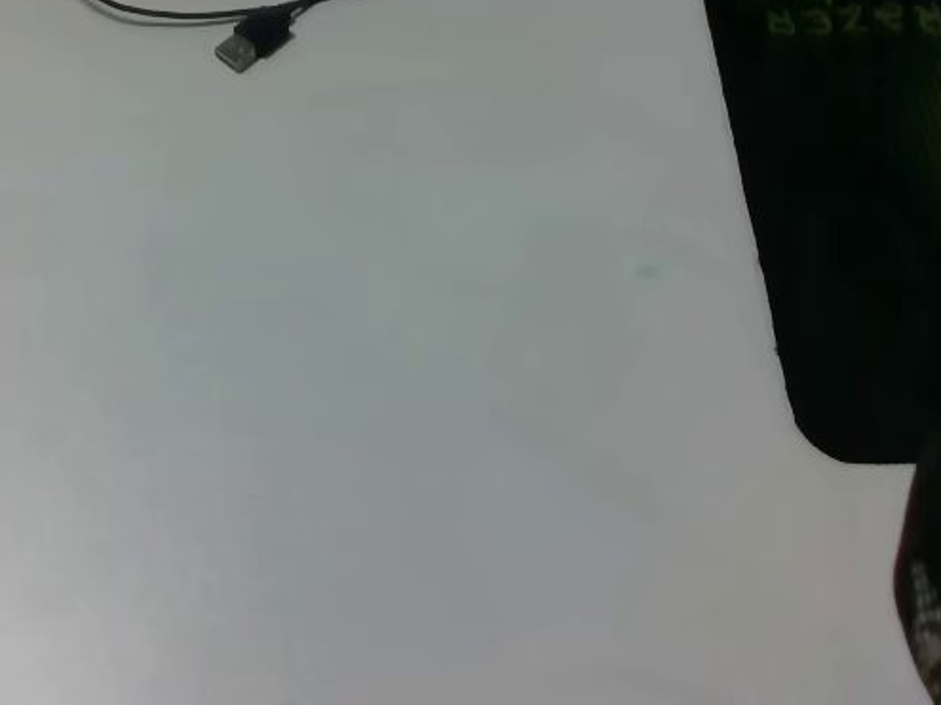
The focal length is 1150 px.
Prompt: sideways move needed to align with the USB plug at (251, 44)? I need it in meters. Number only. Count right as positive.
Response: -0.052

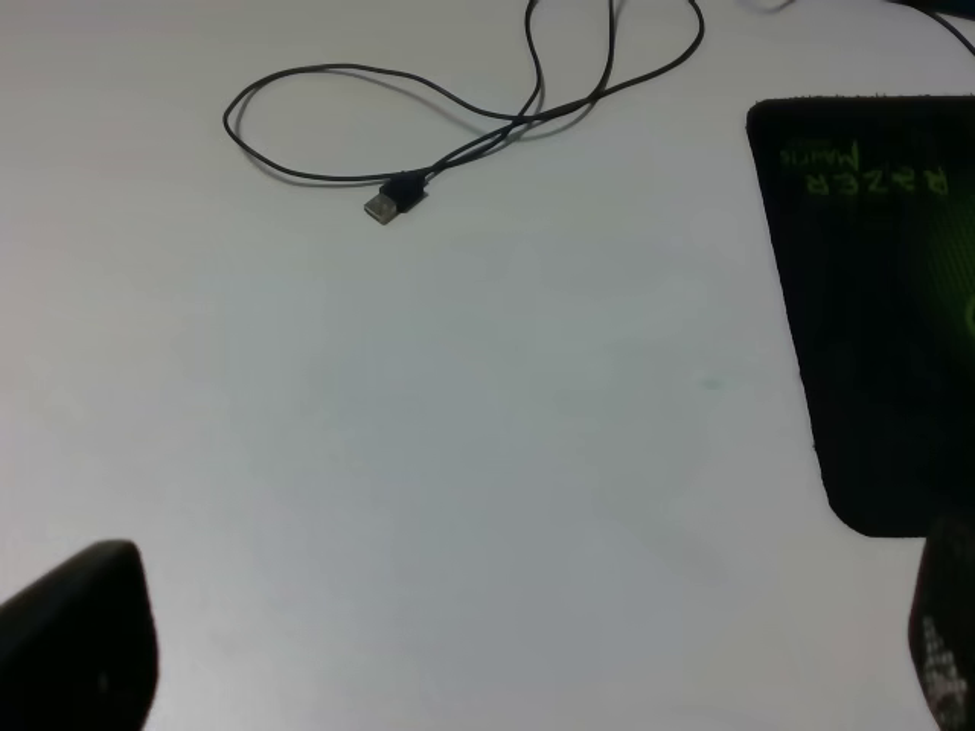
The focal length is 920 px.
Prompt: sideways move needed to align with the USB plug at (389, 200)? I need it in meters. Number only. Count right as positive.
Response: -0.054

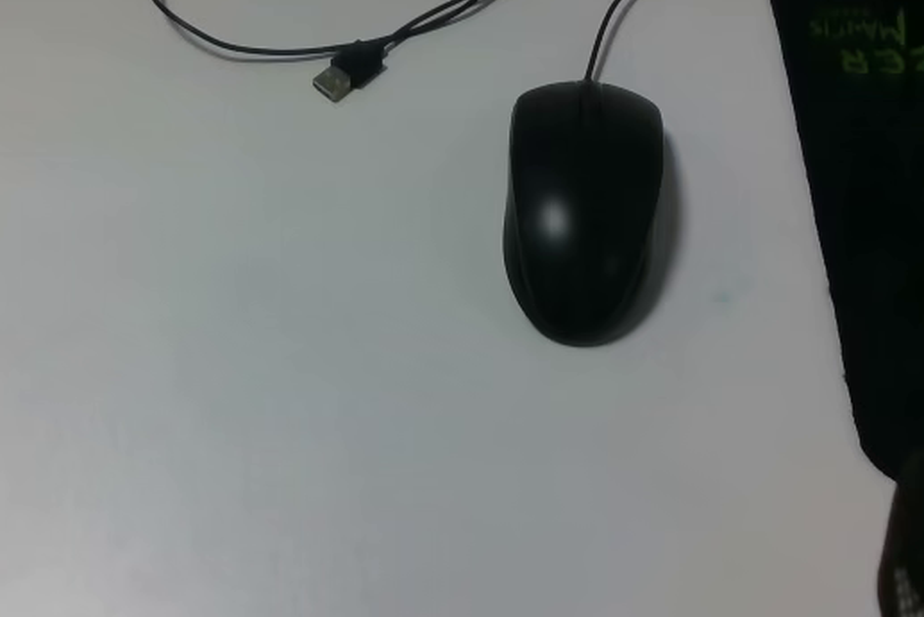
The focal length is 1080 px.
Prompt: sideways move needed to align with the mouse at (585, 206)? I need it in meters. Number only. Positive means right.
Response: +0.066

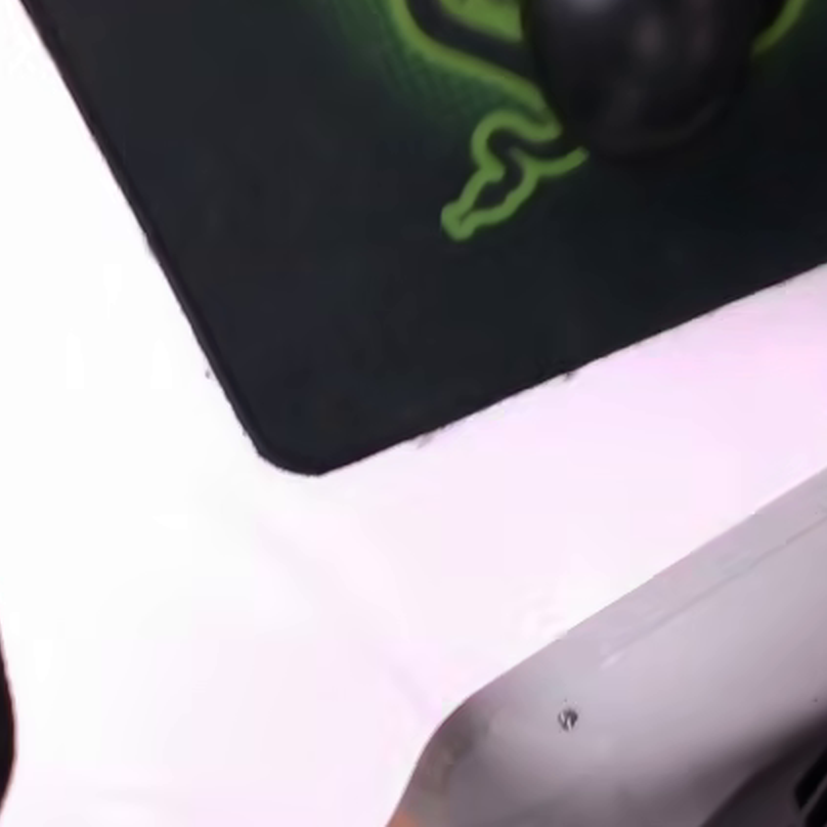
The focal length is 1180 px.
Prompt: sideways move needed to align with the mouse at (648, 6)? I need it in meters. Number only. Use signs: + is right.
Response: +0.040

